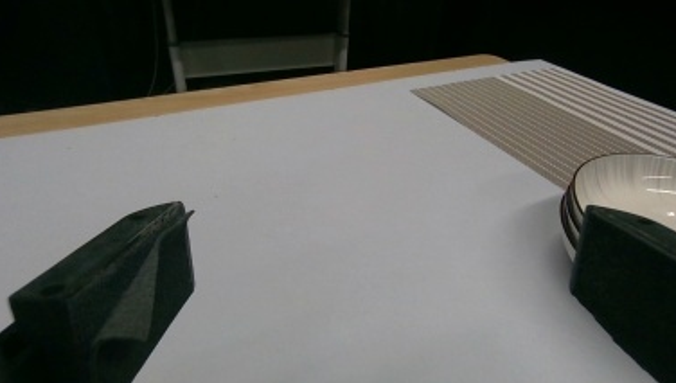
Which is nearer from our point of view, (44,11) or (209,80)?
(44,11)

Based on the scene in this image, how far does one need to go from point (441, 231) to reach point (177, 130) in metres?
0.261

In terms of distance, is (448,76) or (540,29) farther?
(540,29)

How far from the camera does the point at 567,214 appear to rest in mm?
249

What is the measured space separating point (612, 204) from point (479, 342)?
0.172 m

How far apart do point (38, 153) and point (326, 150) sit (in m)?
0.242

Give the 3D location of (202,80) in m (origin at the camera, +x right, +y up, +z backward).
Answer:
(-0.575, 0.472, -1.665)

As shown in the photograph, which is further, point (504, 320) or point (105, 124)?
point (105, 124)

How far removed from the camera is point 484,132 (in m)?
0.413

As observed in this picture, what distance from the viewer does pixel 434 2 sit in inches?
56.34

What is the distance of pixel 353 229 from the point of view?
27.6cm

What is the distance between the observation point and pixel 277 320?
211mm

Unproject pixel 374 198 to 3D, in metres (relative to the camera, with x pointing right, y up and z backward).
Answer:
(0.029, -0.006, -0.307)

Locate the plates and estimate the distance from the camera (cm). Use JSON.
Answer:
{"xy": [653, 186], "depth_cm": 29.7}

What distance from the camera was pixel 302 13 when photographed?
67.56 inches

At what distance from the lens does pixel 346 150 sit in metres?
0.366

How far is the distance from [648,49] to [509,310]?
82.4cm

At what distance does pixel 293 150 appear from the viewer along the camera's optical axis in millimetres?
359
